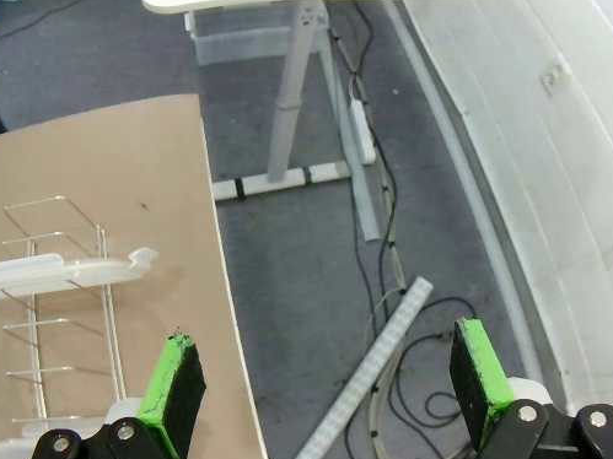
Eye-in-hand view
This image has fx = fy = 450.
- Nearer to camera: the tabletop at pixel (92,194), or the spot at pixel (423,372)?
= tabletop at pixel (92,194)
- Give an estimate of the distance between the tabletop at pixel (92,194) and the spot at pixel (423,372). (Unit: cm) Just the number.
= 136
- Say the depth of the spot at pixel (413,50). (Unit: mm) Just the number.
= 1985
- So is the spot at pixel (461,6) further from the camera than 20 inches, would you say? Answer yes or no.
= yes
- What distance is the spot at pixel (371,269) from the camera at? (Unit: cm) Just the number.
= 164
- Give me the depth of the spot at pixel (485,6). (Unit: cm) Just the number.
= 144
